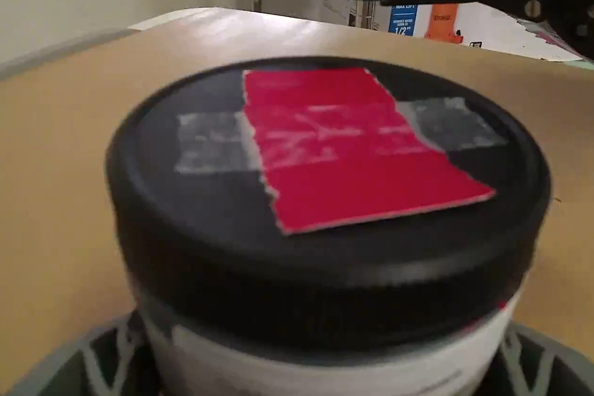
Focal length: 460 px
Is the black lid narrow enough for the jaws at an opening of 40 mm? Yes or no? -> No.
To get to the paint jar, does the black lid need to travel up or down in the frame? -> Down.
